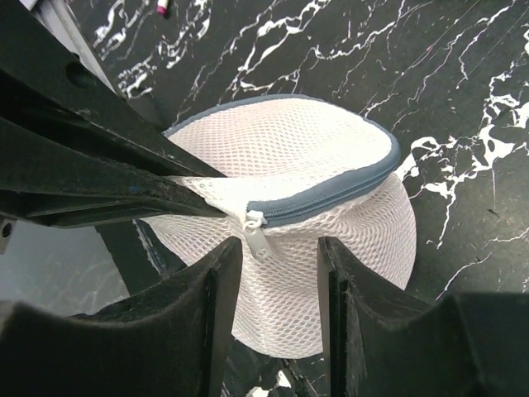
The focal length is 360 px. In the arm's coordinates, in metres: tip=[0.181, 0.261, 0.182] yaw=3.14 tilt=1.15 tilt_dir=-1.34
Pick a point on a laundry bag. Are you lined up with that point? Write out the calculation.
Laundry bag: at (306, 157)
Going straight down, the gripper lands at: (286, 245)
Gap right in the image ≈ -0.004 m
Gap up in the image ≈ 0.050 m
Image right, in the arm's axes = (cos(yaw), sin(yaw)) = (cos(3.14), sin(3.14)) = (-1.000, 0.002)
Image up, in the arm's axes = (-sin(yaw), cos(yaw)) = (-0.002, -1.000)
Move = gap right · image right + gap up · image up = -0.004 · (-1.000, 0.002) + 0.050 · (-0.002, -1.000) = (0.004, -0.050) m
Goal = tip + move = (0.181, 0.261) + (0.004, -0.050) = (0.185, 0.211) m
Distance to move = √(0.004² + (-0.050)²) = 0.050 m
Lined up (within 0.02 m)? 0.050 ≥ 0.02, so no
